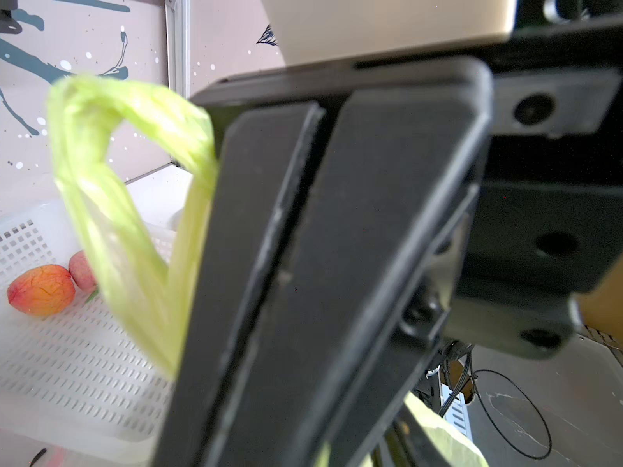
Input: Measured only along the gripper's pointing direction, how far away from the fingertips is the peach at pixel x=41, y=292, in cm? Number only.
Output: 21.4
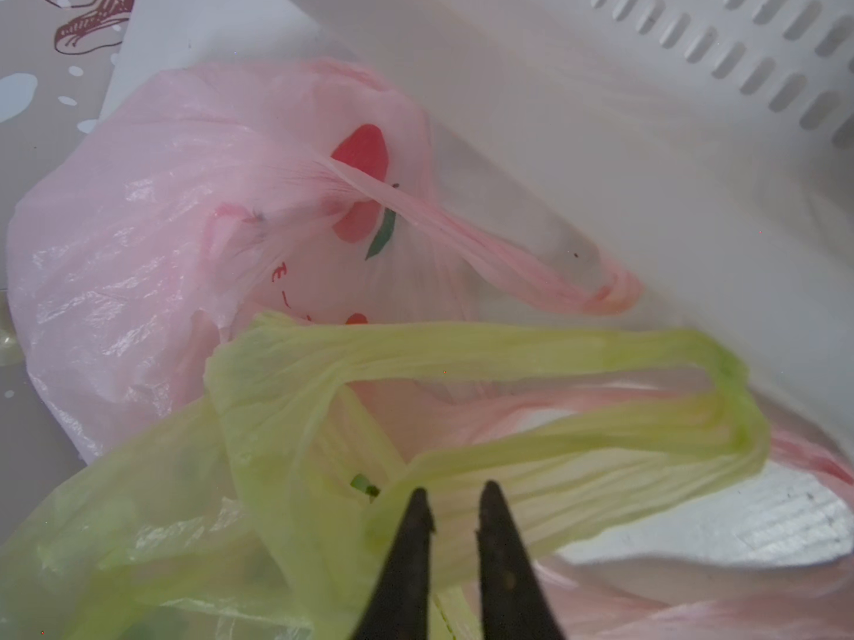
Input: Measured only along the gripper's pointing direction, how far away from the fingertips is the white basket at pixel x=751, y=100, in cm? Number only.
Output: 7.1
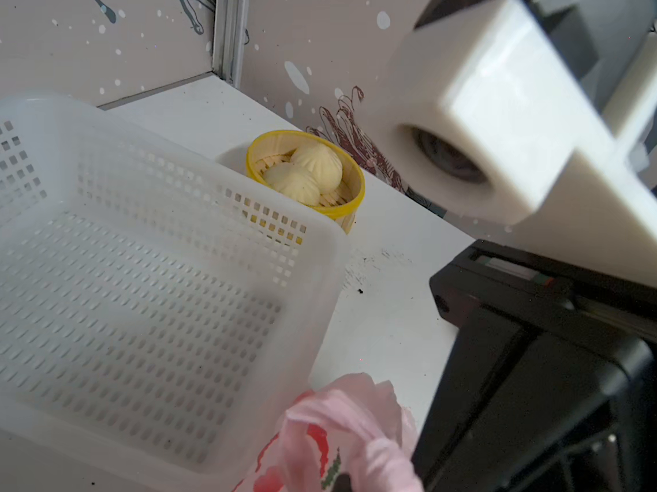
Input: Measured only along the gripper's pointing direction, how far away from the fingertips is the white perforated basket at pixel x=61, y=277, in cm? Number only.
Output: 26.6
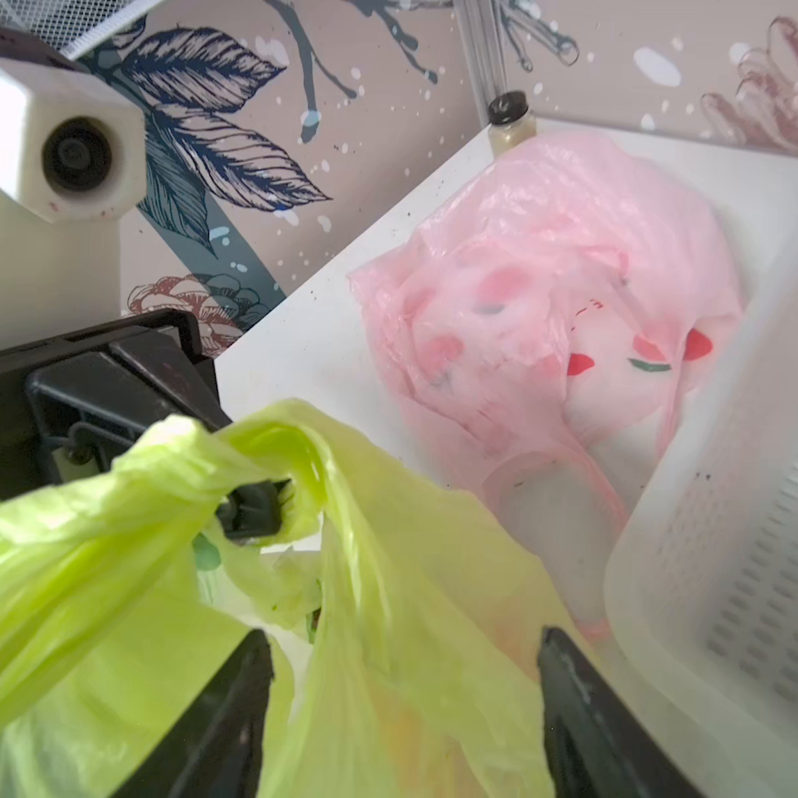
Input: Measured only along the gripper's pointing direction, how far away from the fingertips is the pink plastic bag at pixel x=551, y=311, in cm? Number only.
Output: 37.4
